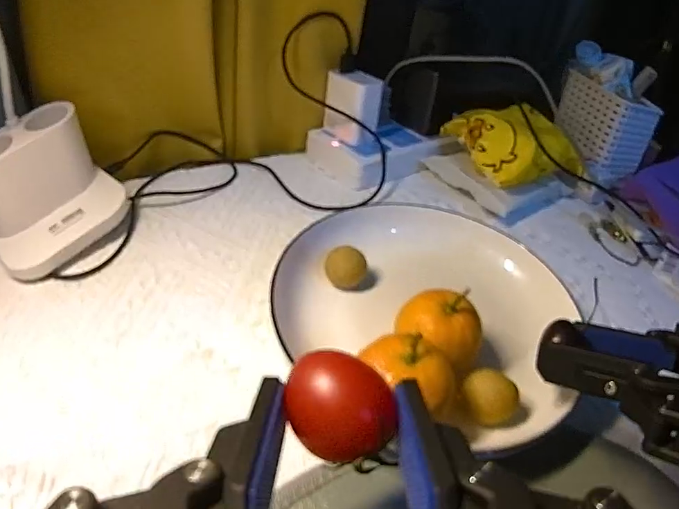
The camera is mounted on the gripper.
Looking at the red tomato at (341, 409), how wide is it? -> Maybe 2.8 centimeters.
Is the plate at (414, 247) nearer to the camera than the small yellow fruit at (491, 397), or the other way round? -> The small yellow fruit sits closer.
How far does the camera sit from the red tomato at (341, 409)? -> Approximately 10.5 centimeters.
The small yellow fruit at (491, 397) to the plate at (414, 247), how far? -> The distance is about 12.4 centimeters.
